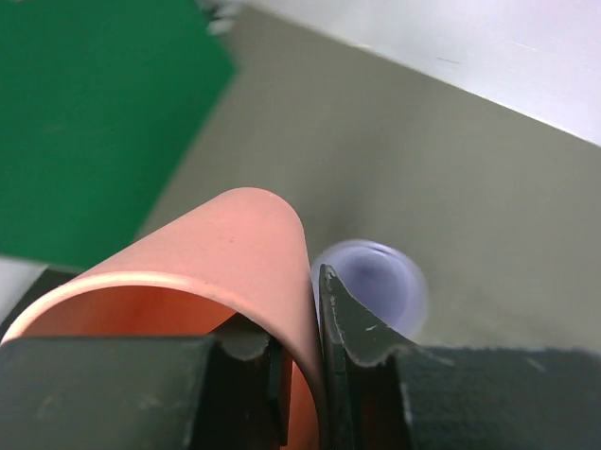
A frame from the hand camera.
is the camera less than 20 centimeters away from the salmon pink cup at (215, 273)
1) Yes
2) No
1)
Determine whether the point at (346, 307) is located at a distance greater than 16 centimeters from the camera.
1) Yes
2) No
2)
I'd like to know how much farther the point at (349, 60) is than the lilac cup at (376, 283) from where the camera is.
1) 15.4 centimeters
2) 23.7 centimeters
1)
